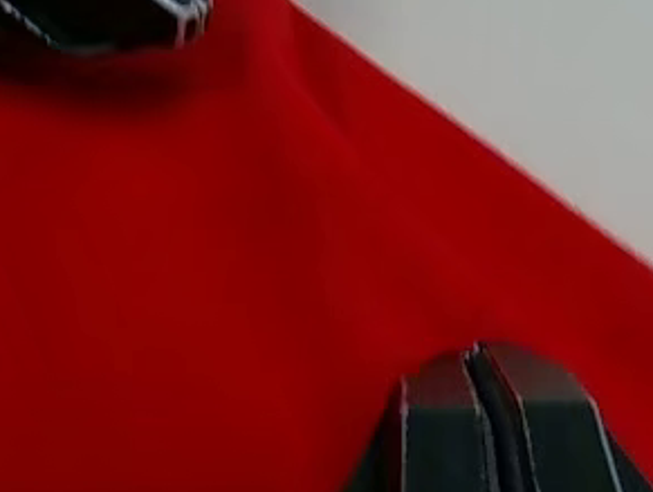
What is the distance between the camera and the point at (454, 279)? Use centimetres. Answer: 10.8cm from the camera.
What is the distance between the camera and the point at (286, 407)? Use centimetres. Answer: 9.6cm from the camera.
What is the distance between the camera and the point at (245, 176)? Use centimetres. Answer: 12.2cm from the camera.
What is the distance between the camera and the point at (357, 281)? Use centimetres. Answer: 10.6cm from the camera.
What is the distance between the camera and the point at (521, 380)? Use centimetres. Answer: 7.4cm from the camera.
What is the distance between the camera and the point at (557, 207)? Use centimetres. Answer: 11.6cm from the camera.
